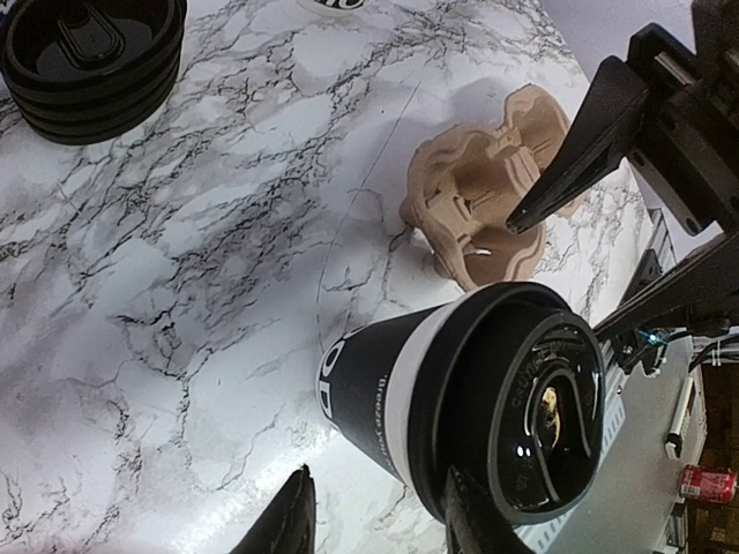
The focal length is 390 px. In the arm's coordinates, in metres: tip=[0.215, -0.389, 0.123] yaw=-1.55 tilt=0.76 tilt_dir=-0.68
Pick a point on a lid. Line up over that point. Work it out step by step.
Lid: at (73, 51)
Going straight down, the gripper lands at: (267, 414)
Error right in the picture ≈ -0.114 m
Error up in the picture ≈ 0.162 m
Picture right, in the arm's axes = (cos(yaw), sin(yaw)) = (cos(-1.55), sin(-1.55)) = (0.021, -1.000)
Picture up, in the arm's axes = (-sin(yaw), cos(yaw)) = (1.000, 0.021)
Move = error right × picture right + error up × picture up = -0.114 × (0.021, -1.000) + 0.162 × (1.000, 0.021) = (0.160, 0.117) m
Goal = tip + move = (0.215, -0.389) + (0.160, 0.117) = (0.375, -0.272) m
Length of the move = √(0.160² + 0.117²) = 0.198 m
Lined up already (within 0.02 m)? 0.198 ≥ 0.02, so no
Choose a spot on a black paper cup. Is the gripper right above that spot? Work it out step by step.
Black paper cup: at (432, 389)
Going straight down, the gripper lands at: (267, 414)
Error right in the picture ≈ 0.015 m
Error up in the picture ≈ 0.026 m
Picture right, in the arm's axes = (cos(yaw), sin(yaw)) = (cos(-1.55), sin(-1.55)) = (0.021, -1.000)
Picture up, in the arm's axes = (-sin(yaw), cos(yaw)) = (1.000, 0.021)
Move = error right × picture right + error up × picture up = 0.015 × (0.021, -1.000) + 0.026 × (1.000, 0.021) = (0.026, -0.014) m
Goal = tip + move = (0.215, -0.389) + (0.026, -0.014) = (0.241, -0.403) m
Length of the move = √(0.026² + (-0.014)²) = 0.030 m
Lined up (within 0.02 m)? 0.030 ≥ 0.02, so no
